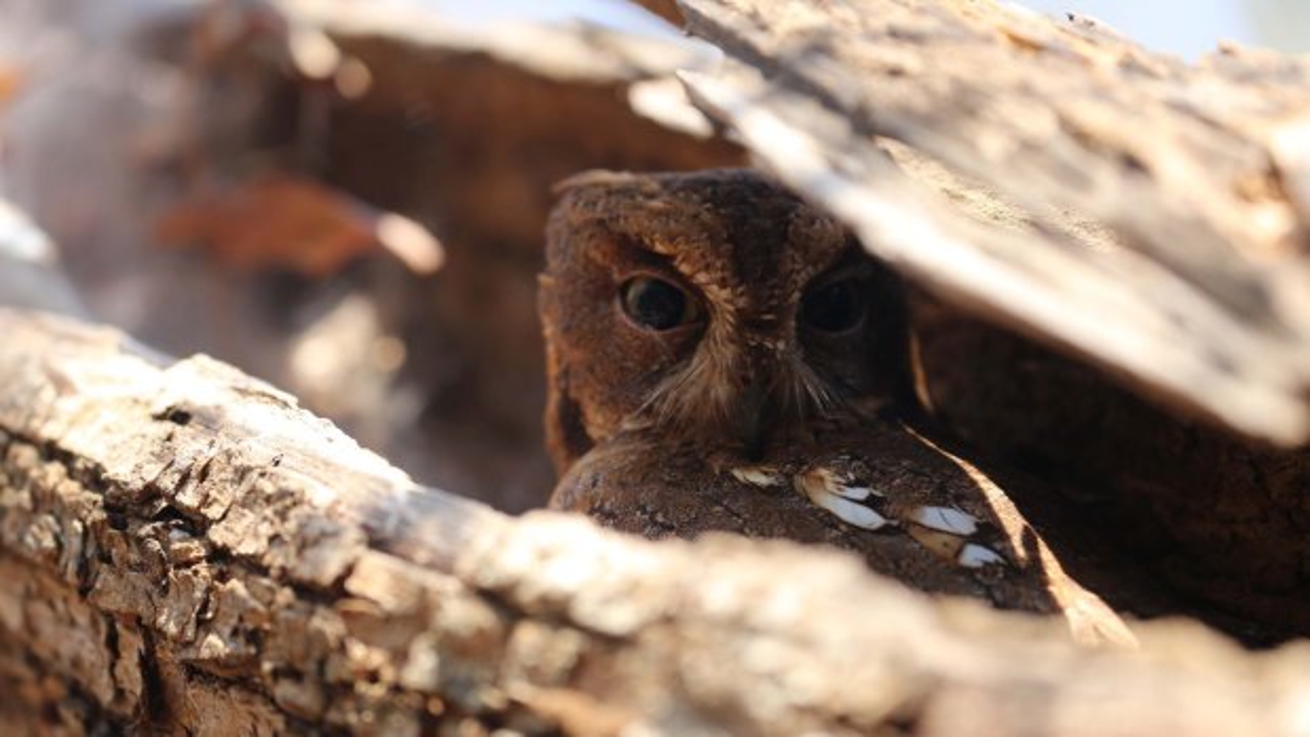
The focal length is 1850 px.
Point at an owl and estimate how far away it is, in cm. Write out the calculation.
Position in the image: (763, 391)
Edges: (548, 231), (1127, 640)
Apparent size = √((1127 − 548)² + (640 − 231)²) = 709 px
Real size ≈ 11.5 cm
Depth = focal length × real size / apparent size = 1850 × 11.5 / 709 = 30.0 cm
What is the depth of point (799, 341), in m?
0.308
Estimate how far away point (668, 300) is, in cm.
31.2
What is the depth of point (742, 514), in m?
0.277
